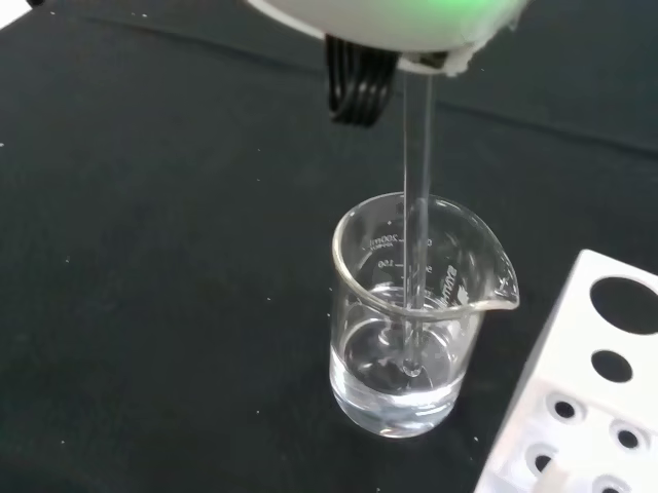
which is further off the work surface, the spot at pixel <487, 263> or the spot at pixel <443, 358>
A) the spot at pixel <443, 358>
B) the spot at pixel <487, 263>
B)
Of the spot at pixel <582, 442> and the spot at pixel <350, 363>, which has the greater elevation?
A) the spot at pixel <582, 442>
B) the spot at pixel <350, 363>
A)
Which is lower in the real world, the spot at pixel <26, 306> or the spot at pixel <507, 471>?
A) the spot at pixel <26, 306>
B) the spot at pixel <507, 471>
A)
